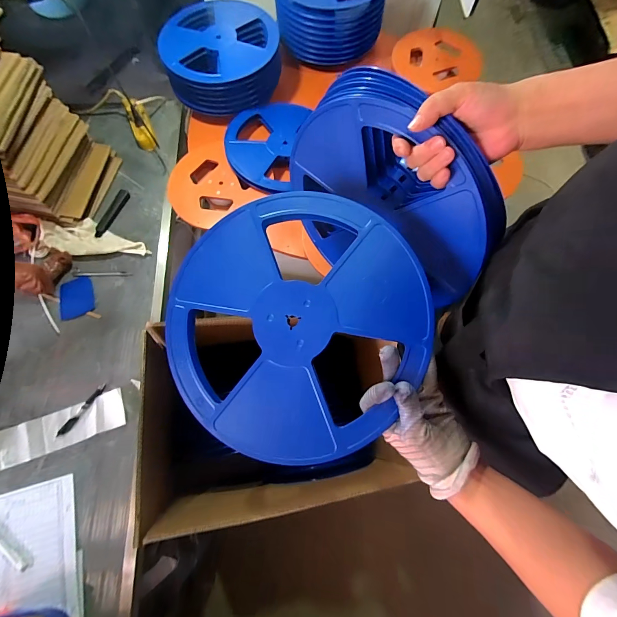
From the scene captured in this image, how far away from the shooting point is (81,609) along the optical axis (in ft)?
2.067

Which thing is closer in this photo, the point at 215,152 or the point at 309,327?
the point at 309,327

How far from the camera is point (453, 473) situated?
32.8 centimetres

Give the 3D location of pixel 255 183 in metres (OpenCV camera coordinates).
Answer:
(-0.134, -0.317, 0.804)

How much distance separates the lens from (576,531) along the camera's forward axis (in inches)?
11.18

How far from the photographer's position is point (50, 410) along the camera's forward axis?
74.0cm

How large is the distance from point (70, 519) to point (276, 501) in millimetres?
460

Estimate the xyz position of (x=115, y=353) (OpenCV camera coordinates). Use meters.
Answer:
(-0.476, 0.111, 0.782)

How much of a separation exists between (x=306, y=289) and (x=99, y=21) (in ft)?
6.426

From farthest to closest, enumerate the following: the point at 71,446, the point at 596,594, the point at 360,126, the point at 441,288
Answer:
1. the point at 71,446
2. the point at 441,288
3. the point at 360,126
4. the point at 596,594

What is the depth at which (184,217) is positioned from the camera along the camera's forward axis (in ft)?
2.561

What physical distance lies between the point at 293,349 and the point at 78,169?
904 millimetres

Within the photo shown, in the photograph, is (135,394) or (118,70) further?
(118,70)

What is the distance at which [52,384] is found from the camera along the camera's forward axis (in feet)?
2.500

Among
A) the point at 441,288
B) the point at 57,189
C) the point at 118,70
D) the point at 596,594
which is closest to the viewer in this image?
the point at 596,594

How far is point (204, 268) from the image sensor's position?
15.71 inches

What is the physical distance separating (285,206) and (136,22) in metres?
1.865

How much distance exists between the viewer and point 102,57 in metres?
1.546

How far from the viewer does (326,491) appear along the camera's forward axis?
612 mm

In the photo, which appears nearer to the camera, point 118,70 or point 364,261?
point 364,261

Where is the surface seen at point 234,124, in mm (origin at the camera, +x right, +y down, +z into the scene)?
(-205, -509, 879)

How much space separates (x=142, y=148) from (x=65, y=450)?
83.5 centimetres

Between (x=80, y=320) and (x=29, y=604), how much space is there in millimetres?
583
